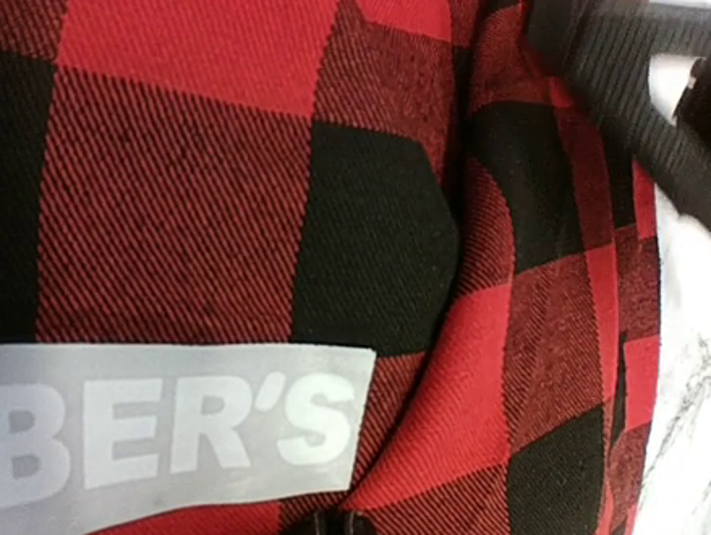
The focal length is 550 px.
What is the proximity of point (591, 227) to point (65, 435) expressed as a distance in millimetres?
121

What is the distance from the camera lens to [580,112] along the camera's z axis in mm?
130

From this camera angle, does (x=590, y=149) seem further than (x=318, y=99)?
Yes

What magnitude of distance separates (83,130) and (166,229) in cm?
1.7

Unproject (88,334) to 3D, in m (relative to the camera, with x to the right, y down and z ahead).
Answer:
(-0.033, 0.009, 0.062)

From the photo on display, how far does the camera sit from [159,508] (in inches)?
2.79

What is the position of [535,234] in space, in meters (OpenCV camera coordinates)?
(0.037, -0.007, 0.109)

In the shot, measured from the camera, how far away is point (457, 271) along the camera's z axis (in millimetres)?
102

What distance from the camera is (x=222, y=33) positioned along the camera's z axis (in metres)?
0.069

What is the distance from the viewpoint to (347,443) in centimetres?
9.1

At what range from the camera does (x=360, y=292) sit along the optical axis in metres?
0.088

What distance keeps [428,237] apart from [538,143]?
42 mm

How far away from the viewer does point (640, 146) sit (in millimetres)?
100

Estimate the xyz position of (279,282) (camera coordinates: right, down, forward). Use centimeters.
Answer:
(-1.1, 0.2, 8.0)

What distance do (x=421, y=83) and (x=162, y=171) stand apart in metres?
0.064

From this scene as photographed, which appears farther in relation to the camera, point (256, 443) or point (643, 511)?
point (643, 511)

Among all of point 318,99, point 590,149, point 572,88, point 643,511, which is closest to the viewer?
point 318,99

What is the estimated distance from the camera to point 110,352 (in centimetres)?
6.5

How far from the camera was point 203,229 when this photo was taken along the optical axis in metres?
0.072

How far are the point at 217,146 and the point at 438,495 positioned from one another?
74 mm

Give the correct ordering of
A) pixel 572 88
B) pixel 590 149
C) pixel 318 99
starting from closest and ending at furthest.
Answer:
pixel 318 99 < pixel 572 88 < pixel 590 149

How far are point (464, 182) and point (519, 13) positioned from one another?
0.161ft

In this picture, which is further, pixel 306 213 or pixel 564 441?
pixel 564 441
